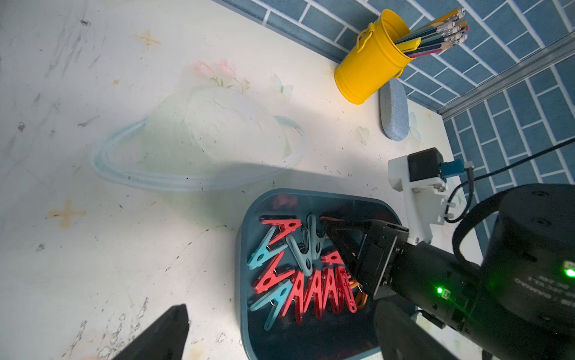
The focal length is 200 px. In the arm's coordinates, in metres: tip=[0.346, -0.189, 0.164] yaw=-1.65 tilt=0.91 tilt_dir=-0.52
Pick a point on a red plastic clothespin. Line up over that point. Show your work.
Red plastic clothespin: at (268, 279)
Going straight down, the gripper lands at: (215, 281)
Offset right in the image ≈ 0.060 m
Offset up in the image ≈ 0.001 m
Image right, in the arm's axes = (cos(yaw), sin(yaw)) = (cos(-1.65), sin(-1.65)) = (-0.079, -0.997)
Image up, in the arm's axes = (-sin(yaw), cos(yaw)) = (0.997, -0.079)
Move = offset right · image right + offset up · image up = 0.060 · (-0.079, -0.997) + 0.001 · (0.997, -0.079) = (-0.004, -0.060) m
New position = tip + move = (0.346, -0.189) + (-0.004, -0.060) = (0.342, -0.249) m
Distance to move = √((-0.004)² + (-0.060)²) = 0.060 m
Lined up already (within 0.02 m)? 0.060 ≥ 0.02, so no
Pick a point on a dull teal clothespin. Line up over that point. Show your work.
Dull teal clothespin: at (276, 295)
Going straight down, the gripper lands at: (215, 281)
Offset right in the image ≈ 0.068 m
Offset up in the image ≈ -0.016 m
Image right, in the arm's axes = (cos(yaw), sin(yaw)) = (cos(-1.65), sin(-1.65)) = (-0.079, -0.997)
Image up, in the arm's axes = (-sin(yaw), cos(yaw)) = (0.997, -0.079)
Move = offset right · image right + offset up · image up = 0.068 · (-0.079, -0.997) + (-0.016) · (0.997, -0.079) = (-0.021, -0.067) m
New position = tip + move = (0.346, -0.189) + (-0.021, -0.067) = (0.325, -0.256) m
Distance to move = √((-0.021)² + (-0.067)²) = 0.070 m
Lined up already (within 0.02 m)? 0.070 ≥ 0.02, so no
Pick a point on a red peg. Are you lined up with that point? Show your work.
Red peg: at (296, 293)
Going straight down, the gripper lands at: (215, 281)
Offset right in the image ≈ 0.097 m
Offset up in the image ≈ -0.015 m
Image right, in the arm's axes = (cos(yaw), sin(yaw)) = (cos(-1.65), sin(-1.65)) = (-0.079, -0.997)
Image up, in the arm's axes = (-sin(yaw), cos(yaw)) = (0.997, -0.079)
Move = offset right · image right + offset up · image up = 0.097 · (-0.079, -0.997) + (-0.015) · (0.997, -0.079) = (-0.023, -0.096) m
New position = tip + move = (0.346, -0.189) + (-0.023, -0.096) = (0.323, -0.285) m
Distance to move = √((-0.023)² + (-0.096)²) = 0.099 m
Lined up (within 0.02 m)? 0.099 ≥ 0.02, so no
